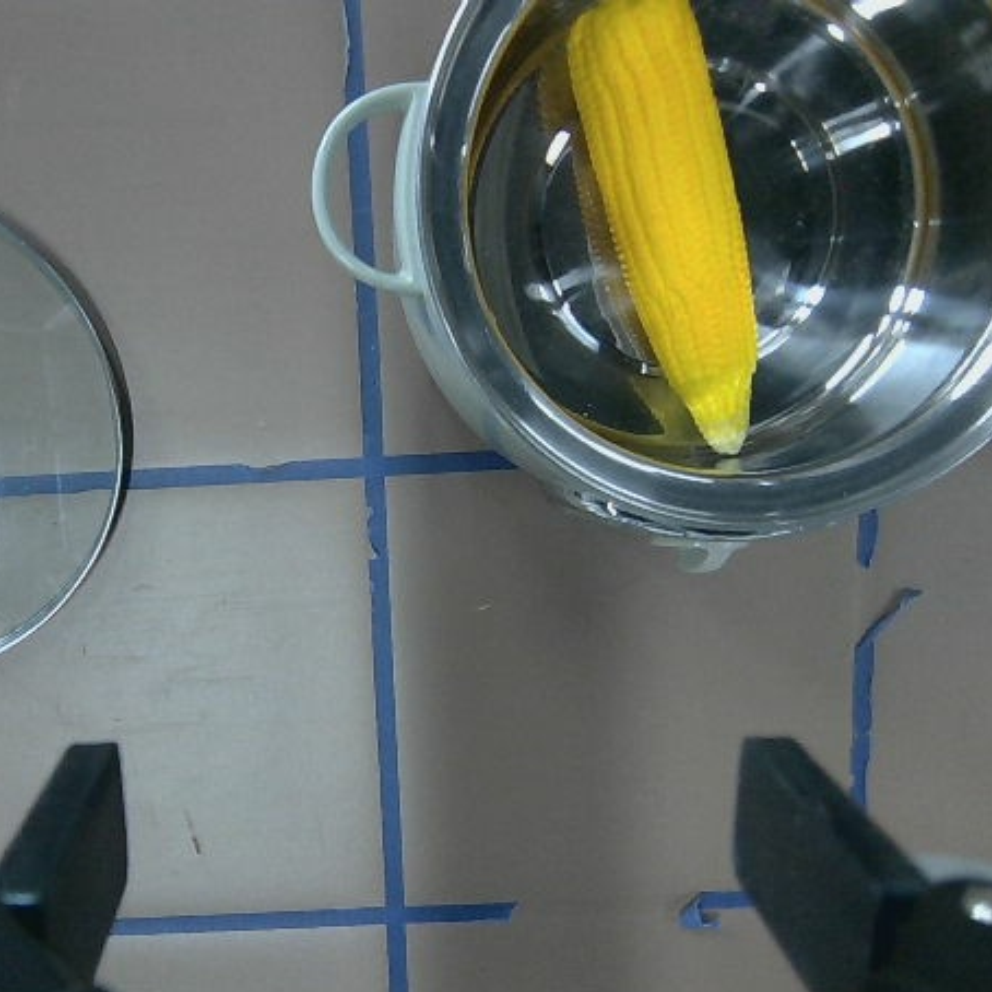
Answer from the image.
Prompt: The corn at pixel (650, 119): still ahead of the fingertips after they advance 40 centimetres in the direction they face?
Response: no

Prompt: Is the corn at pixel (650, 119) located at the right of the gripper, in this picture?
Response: yes

